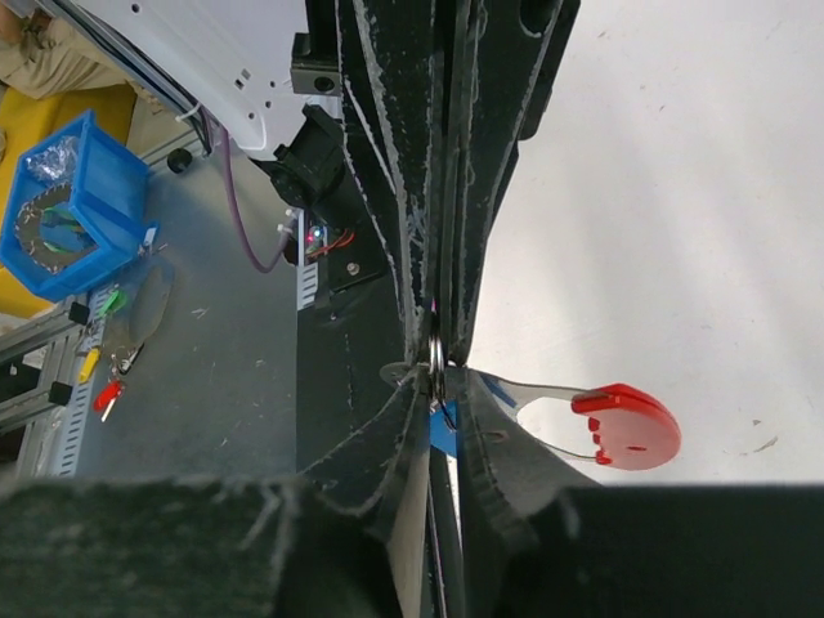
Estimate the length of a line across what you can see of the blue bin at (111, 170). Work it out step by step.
Real span: about 24.0 cm
Opposite edges: (12, 272), (131, 155)
Span in the image = sqrt((131 - 12)^2 + (272 - 155)^2) = 167 px
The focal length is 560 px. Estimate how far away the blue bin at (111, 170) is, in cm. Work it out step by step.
Depth = focal length * real span / span in the image = 560 * 24.0 / 167 = 80.5 cm
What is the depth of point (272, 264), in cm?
66.3
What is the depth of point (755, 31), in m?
0.516
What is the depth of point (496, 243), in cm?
54.1
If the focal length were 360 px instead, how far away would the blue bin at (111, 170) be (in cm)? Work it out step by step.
Depth = focal length * real span / span in the image = 360 * 24.0 / 167 = 51.7 cm
